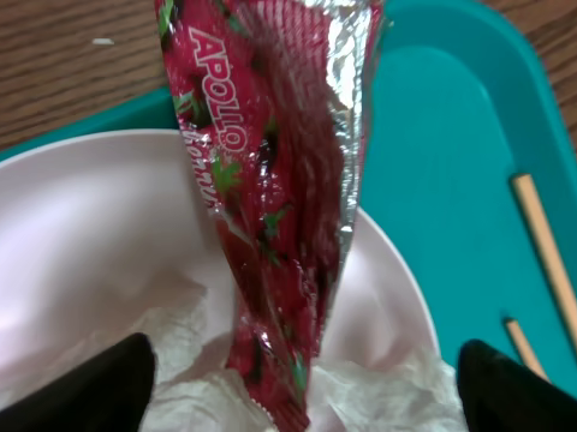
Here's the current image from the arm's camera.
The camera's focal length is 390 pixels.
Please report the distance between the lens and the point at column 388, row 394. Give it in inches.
4.8
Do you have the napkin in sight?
yes
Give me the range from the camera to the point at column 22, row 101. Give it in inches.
5.3
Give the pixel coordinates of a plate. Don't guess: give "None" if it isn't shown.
column 42, row 240
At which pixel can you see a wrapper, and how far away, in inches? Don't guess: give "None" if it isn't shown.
column 271, row 205, 4.2 inches
